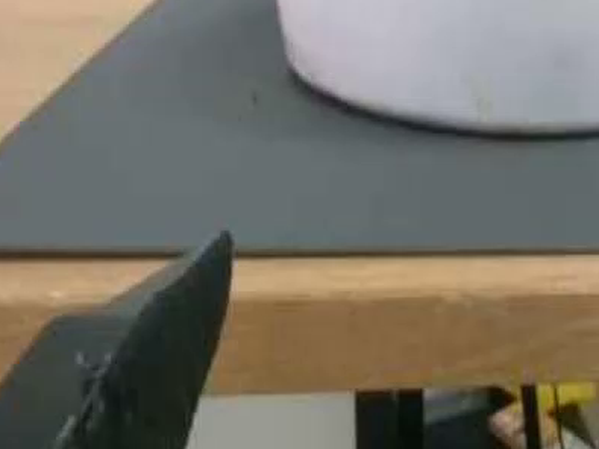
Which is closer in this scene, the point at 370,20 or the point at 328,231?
the point at 328,231

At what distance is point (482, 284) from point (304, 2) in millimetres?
132

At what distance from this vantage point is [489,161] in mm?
273

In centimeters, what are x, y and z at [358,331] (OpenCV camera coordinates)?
(1.9, 2.4, 22.1)

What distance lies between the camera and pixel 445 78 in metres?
0.278

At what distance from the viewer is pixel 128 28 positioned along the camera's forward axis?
44.0 centimetres

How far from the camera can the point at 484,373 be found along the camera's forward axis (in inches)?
8.69

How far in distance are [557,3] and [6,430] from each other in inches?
8.89

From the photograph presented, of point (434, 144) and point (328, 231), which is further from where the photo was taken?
point (434, 144)

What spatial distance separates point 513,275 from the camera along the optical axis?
218 millimetres

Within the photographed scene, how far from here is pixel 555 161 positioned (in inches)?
10.70

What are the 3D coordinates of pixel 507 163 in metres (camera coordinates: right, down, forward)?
(0.079, -0.018, 0.273)

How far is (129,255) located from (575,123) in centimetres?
17.1

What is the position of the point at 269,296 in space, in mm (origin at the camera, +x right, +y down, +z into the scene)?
(-7, 16, 219)

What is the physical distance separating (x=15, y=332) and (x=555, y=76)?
7.65 inches

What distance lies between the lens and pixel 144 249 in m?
0.231

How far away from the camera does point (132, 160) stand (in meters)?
0.284

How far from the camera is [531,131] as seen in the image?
28.6cm

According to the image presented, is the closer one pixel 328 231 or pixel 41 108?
pixel 328 231

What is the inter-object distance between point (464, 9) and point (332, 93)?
68 millimetres

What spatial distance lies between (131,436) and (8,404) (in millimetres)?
15
